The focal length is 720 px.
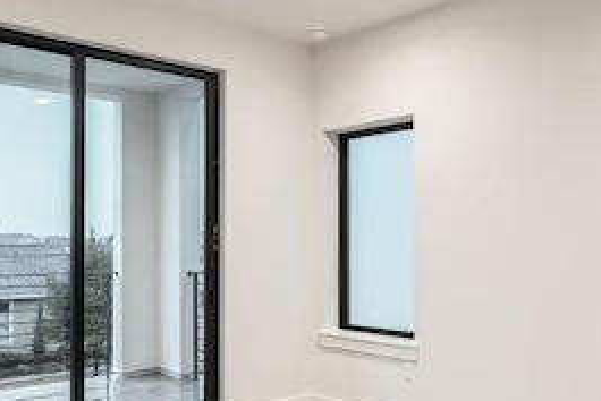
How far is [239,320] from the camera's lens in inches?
184

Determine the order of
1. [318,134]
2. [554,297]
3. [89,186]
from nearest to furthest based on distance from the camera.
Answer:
[554,297] → [89,186] → [318,134]

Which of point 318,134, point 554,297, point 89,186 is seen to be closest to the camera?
point 554,297

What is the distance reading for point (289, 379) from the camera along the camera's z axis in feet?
16.0

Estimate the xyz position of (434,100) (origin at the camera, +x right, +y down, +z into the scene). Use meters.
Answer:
(0.81, -0.59, 4.29)

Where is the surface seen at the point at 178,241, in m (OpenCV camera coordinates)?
(-0.85, 0.30, 5.20)

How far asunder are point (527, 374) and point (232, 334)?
189 cm

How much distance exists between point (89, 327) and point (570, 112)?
2.87 m

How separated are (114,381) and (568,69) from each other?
347 centimetres

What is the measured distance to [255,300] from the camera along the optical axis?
187 inches

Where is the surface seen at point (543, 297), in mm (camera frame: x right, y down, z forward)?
(1271, 513, 3630)

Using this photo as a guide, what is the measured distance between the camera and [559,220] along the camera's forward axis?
359cm

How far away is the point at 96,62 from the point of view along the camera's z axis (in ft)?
14.3

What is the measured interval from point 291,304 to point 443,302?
1198 mm

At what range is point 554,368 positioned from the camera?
355cm

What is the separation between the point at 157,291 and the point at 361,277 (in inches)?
58.0

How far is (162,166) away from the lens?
526 centimetres

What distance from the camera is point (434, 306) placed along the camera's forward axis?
4.21m

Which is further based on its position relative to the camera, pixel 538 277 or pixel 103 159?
pixel 103 159

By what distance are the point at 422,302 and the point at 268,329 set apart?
1123mm

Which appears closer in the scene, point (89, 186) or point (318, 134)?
point (89, 186)

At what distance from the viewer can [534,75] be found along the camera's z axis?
12.3 feet

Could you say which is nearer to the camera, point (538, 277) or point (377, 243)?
point (538, 277)
